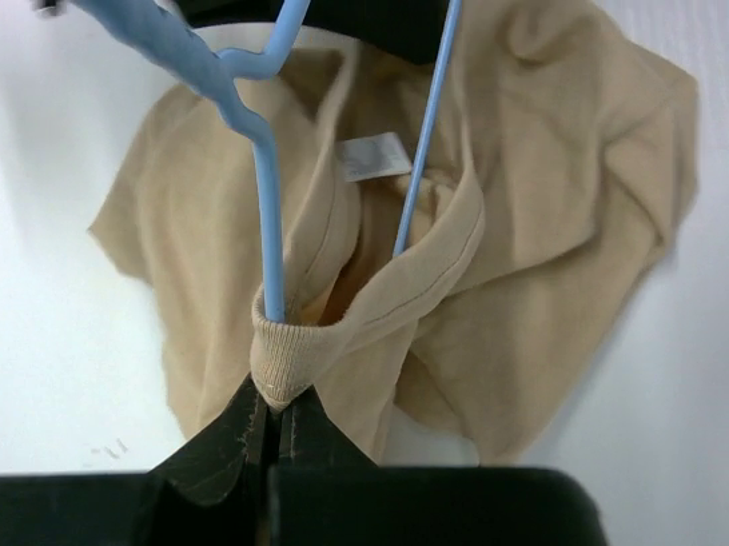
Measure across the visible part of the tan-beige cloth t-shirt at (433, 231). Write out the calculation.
True size ≈ 34.6 cm
Endpoints: (92, 231), (676, 231)
Size in the image = 676 - 92 = 584 px
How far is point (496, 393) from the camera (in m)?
0.27
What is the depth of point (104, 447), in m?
0.45
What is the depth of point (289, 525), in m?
0.03
